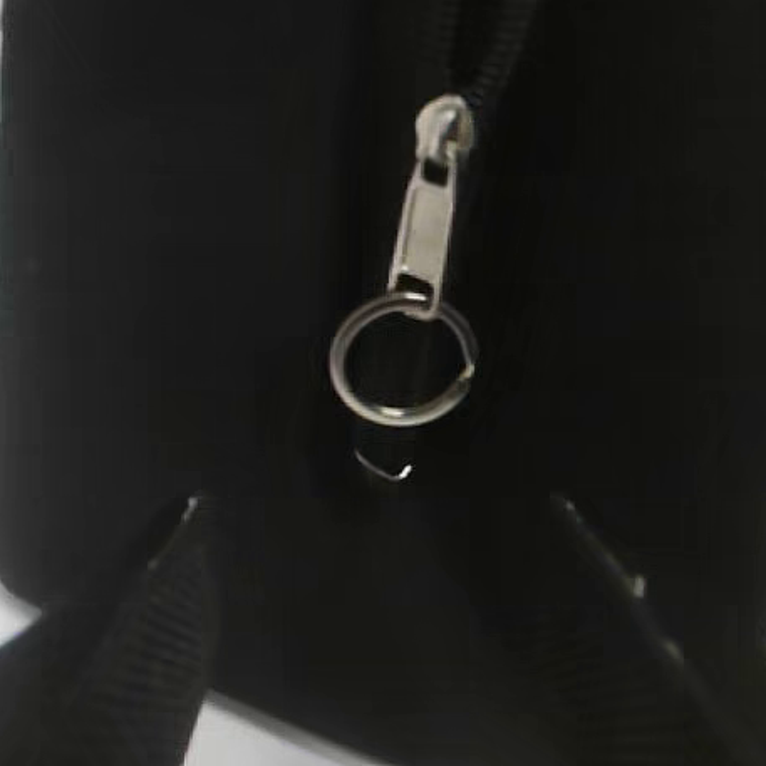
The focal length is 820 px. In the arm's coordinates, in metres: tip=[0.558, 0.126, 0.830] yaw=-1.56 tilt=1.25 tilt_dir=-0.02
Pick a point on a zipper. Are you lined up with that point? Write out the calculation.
Zipper: pixel (483, 7)
Going straight down, the gripper lands at: (349, 746)
Gap right in the picture ~ 0.006 m
Gap up in the picture ~ 0.042 m
Picture right, in the arm's axes = (cos(yaw), sin(yaw)) = (cos(-1.56), sin(-1.56)) = (0.011, -1.000)
Picture up, in the arm's axes = (-sin(yaw), cos(yaw)) = (1.000, 0.011)
Move = gap right * picture right + gap up * picture up = 0.006 * (0.011, -1.000) + 0.042 * (1.000, 0.011) = (0.042, -0.006) m
Target = tip + move = (0.558, 0.126) + (0.042, -0.006) = (0.600, 0.120) m
Distance to move = sqrt(0.042**2 + (-0.006)**2) = 0.042 m
Lined up (within 0.02 m)? 0.042 >= 0.02, so no
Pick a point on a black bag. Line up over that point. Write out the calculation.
Black bag: pixel (669, 272)
Going straight down, the gripper lands at: (349, 746)
Gap right in the picture ~ 0.036 m
Gap up in the picture ~ 0.026 m
Picture right, in the arm's axes = (cos(yaw), sin(yaw)) = (cos(-1.56), sin(-1.56)) = (0.011, -1.000)
Picture up, in the arm's axes = (-sin(yaw), cos(yaw)) = (1.000, 0.011)
Move = gap right * picture right + gap up * picture up = 0.036 * (0.011, -1.000) + 0.026 * (1.000, 0.011) = (0.026, -0.036) m
Target = tip + move = (0.558, 0.126) + (0.026, -0.036) = (0.584, 0.090) m
Distance to move = sqrt(0.026**2 + (-0.036)**2) = 0.044 m
Already lined up (within 0.02 m)? 0.044 >= 0.02, so no
